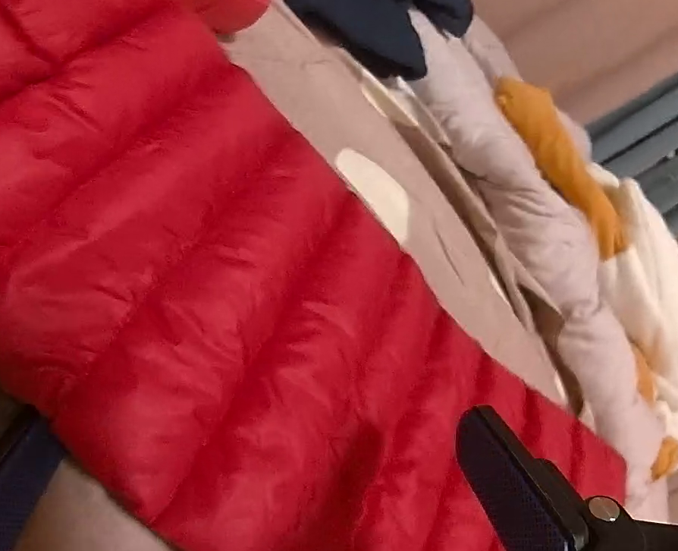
I want to know how far pixel x=328, y=322 is from the camera. No need to be exact. Tell me briefly. The z-distance from the camera to pixel x=328, y=322 is 137 mm.
How much distance separates the camera from pixel x=475, y=259? No need to be exact. Answer in a sentence. The estimated depth of pixel x=475, y=259 from the camera is 376 mm.
At what distance from the camera does pixel x=120, y=121 appear? No need to be exact. Tell me briefly. The distance between the lens and pixel x=120, y=121 is 107 mm.
Which is closer to where the photo was taken from, pixel x=575, y=407 or pixel x=362, y=106? Answer in a sentence. Between pixel x=575, y=407 and pixel x=362, y=106, the one closer to the camera is pixel x=362, y=106.
Camera distance of pixel x=387, y=417? No need to be exact. Tell me briefly. The camera depth at pixel x=387, y=417 is 148 mm.
Give me the range from the camera to pixel x=386, y=21. No need to be exact. Tell me briefly. The camera depth at pixel x=386, y=21 is 390 mm.
